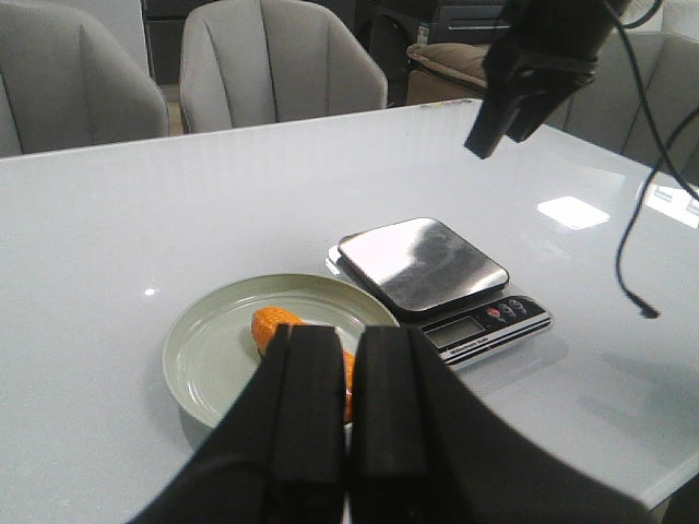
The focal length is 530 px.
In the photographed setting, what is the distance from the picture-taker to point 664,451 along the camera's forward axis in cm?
41.3

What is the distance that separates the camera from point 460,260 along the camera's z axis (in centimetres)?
55.3

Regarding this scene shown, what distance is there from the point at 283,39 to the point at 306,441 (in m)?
1.278

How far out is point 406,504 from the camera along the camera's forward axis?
3.01 inches

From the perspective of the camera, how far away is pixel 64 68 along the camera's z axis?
1.019 meters

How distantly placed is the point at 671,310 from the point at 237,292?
449 millimetres

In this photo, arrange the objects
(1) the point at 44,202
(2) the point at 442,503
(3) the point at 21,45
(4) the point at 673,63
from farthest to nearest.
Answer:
(4) the point at 673,63 → (3) the point at 21,45 → (1) the point at 44,202 → (2) the point at 442,503

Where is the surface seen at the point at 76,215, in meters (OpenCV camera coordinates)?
(-0.335, -0.027, 0.662)

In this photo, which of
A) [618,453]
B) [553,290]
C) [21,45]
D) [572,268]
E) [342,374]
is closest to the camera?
[342,374]

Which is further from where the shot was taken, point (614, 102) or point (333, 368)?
point (614, 102)

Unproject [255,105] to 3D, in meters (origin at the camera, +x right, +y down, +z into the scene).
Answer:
(-0.222, -0.308, 1.249)

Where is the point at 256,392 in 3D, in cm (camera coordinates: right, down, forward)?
(-1.5, 2.5, 8.6)

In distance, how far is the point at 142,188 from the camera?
734 mm

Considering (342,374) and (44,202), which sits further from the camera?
(44,202)

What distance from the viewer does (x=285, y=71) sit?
4.149ft

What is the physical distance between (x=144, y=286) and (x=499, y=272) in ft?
1.180

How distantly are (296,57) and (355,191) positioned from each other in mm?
622

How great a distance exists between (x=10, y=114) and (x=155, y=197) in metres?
0.519

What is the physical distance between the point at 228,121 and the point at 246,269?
0.709 metres

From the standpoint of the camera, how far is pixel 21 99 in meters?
1.016

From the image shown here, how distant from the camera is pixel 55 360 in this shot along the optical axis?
45.2 cm

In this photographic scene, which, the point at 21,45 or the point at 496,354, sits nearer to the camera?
the point at 496,354

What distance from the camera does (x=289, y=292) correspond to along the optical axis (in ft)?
1.726
